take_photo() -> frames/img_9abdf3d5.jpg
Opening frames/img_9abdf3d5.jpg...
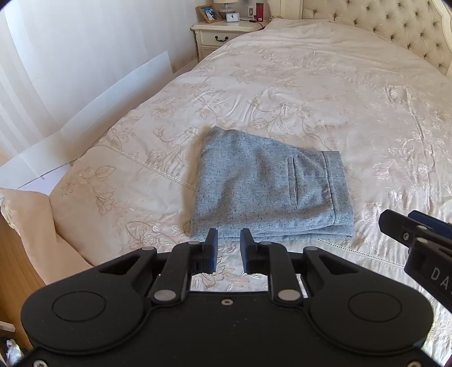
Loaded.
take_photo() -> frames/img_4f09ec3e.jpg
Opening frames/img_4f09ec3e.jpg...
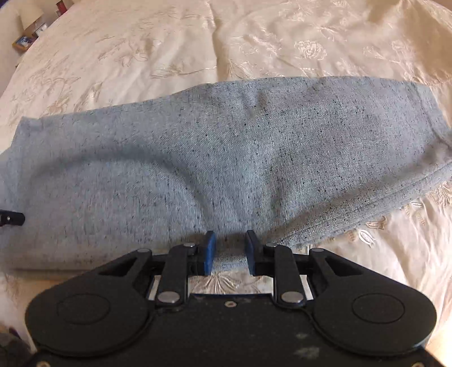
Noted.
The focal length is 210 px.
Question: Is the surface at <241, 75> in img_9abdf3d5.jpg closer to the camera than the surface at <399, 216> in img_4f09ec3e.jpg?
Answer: Nope.

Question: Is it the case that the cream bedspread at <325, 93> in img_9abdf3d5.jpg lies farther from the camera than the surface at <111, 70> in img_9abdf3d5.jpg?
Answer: Nope.

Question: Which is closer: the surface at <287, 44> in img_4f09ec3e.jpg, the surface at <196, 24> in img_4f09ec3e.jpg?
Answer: surface at <287, 44> in img_4f09ec3e.jpg

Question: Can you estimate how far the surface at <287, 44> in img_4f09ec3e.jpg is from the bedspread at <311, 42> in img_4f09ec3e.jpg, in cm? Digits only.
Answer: 3.5

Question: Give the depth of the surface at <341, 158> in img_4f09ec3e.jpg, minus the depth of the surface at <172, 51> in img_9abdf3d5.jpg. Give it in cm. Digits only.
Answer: -122.8

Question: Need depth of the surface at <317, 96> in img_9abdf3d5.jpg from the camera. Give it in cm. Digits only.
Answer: 58.4

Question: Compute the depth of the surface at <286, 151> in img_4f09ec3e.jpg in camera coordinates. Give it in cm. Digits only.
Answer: 14.0

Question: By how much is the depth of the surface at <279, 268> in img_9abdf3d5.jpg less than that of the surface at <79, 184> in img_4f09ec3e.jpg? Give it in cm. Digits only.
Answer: 6.9

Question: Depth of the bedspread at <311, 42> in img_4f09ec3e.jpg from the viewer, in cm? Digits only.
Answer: 21.2

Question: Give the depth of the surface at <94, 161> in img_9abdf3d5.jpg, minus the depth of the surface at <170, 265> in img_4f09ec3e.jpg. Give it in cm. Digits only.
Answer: 38.1

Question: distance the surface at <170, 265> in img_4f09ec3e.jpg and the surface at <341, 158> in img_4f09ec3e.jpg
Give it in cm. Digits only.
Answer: 12.8

